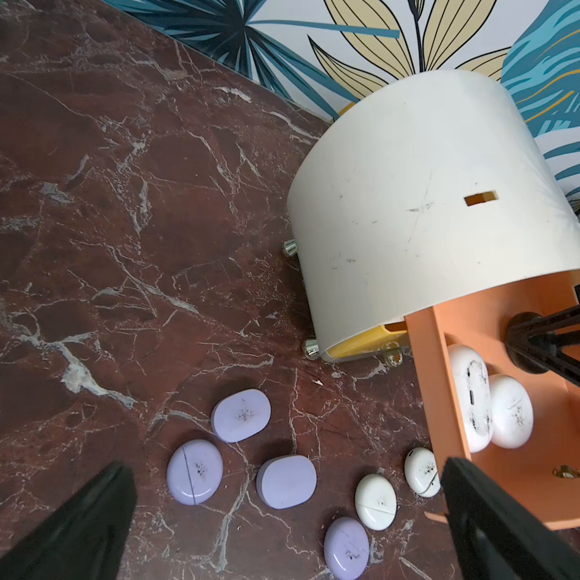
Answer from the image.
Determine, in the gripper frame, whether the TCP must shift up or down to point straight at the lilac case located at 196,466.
down
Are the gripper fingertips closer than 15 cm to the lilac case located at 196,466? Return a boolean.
false
